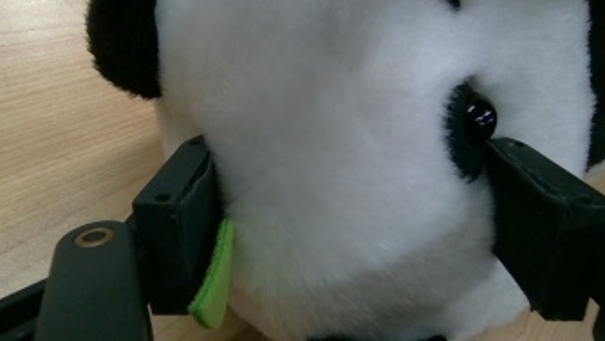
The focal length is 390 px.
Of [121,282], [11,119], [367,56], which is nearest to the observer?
[121,282]

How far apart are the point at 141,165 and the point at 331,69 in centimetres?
9.9

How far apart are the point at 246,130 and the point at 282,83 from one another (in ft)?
0.044

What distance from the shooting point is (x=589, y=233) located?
6.1 cm

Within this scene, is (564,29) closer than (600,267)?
No

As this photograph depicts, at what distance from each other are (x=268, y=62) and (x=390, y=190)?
0.116ft

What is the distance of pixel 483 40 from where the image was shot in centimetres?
8.5

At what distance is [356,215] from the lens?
0.076 meters

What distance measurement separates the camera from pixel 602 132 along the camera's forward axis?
0.093m

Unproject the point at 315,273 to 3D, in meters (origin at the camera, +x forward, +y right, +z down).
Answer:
(0.082, 0.003, 0.021)

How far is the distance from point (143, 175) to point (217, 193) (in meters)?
0.069

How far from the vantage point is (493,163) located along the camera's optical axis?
0.079 meters

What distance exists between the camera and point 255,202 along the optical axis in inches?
3.37

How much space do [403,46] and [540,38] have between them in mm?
35

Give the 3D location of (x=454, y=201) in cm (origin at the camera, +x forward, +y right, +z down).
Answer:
(7.9, 3.1, 0.6)

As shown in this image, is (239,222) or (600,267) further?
(239,222)

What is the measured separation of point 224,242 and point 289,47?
4.3cm

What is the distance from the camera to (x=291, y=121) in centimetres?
7.8

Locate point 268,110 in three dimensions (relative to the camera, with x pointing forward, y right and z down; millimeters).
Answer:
(80, -7, -12)

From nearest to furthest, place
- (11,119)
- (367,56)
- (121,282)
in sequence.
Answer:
(121,282) < (367,56) < (11,119)

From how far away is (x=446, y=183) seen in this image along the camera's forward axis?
78mm

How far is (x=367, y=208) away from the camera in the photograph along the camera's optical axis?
7.6 centimetres

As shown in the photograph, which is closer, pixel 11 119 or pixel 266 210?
pixel 266 210
